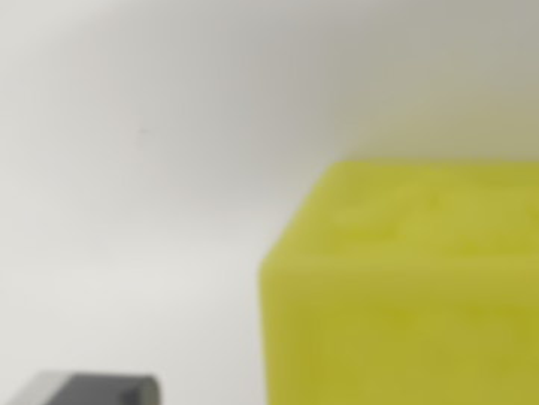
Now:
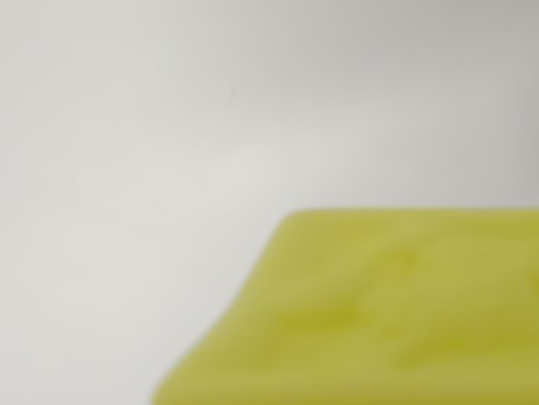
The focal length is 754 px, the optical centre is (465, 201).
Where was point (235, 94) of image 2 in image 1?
[146, 137]
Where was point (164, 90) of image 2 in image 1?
[48, 130]
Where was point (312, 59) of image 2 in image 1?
[254, 88]
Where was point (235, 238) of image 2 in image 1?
[151, 330]
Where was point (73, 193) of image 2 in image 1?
out of view
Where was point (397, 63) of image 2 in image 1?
[374, 96]
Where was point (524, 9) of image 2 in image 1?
out of view
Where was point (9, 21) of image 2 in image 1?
out of view
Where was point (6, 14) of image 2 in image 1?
out of view
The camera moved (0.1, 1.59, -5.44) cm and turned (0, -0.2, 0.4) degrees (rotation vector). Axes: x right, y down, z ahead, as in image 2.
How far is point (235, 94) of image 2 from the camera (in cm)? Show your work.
In image 1: (146, 137)
Lens distortion: small
Corrected for the turn = (146, 137) rotated by (0, 0.2, -0.4) degrees = (149, 139)
Disparity in x = 149 - 235 = -86 px
Pixels from centre = 149 - 465 = -316 px
Depth = (focal length * move right - pixels from centre * move ahead) / disparity = (754 * 0.1 - (-316) * (-5.44)) / (-86) = (75.4 - 1719.04) / (-86) = -1643.64 / (-86) = 19.1 cm
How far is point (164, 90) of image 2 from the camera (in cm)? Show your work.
In image 1: (48, 130)
Lens distortion: small
Corrected for the turn = (48, 130) rotated by (0, 0.2, -0.4) degrees = (51, 133)
Disparity in x = 51 - 164 = -113 px
Pixels from centre = 51 - 465 = -414 px
Depth = (focal length * move right - pixels from centre * move ahead) / disparity = (754 * 0.1 - (-414) * (-5.44)) / (-113) = (75.4 - 2252.16) / (-113) = -2176.76 / (-113) = 19.3 cm
